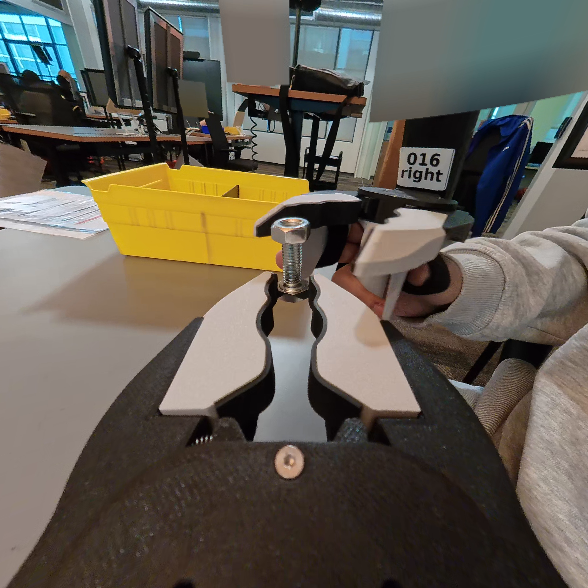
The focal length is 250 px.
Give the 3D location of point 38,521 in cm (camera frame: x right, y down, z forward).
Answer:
(-13.3, 11.8, 12.8)

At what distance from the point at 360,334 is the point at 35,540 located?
0.621 ft

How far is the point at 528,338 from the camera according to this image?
25.3 cm

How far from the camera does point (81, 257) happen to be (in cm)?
35.5

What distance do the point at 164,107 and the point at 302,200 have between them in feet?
4.650

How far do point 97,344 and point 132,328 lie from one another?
0.030 metres

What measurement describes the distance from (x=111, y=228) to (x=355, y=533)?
0.414m

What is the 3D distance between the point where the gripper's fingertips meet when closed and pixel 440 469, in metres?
0.108

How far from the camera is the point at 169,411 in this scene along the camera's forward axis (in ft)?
0.208

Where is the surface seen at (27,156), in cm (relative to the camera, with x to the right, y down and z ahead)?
(-206.0, -106.3, 190.8)

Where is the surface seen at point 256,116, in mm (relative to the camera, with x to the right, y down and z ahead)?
(-248, -1163, 1614)

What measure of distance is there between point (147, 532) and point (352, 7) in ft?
21.775

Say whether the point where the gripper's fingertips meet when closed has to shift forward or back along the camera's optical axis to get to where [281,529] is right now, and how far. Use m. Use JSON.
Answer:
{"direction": "back", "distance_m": 0.103}

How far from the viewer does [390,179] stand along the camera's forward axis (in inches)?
95.87

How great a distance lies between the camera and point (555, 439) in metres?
0.164

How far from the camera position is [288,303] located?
0.308m

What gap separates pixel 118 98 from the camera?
0.822 m

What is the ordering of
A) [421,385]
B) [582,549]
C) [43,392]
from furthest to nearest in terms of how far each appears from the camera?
[43,392] > [582,549] > [421,385]

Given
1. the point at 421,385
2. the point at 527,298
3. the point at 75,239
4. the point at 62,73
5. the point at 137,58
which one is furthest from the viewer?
the point at 62,73

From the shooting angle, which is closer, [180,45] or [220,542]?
[220,542]

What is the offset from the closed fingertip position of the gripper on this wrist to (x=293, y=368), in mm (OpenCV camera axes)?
(1, 77, 82)

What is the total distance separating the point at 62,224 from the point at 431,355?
147.7cm

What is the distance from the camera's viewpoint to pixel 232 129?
13.341 ft

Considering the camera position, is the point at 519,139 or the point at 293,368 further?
the point at 519,139

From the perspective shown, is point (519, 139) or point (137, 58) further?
point (519, 139)

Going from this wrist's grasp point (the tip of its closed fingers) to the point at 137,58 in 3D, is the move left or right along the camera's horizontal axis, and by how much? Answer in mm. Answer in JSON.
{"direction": "left", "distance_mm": 532}

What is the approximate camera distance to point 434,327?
1.495m
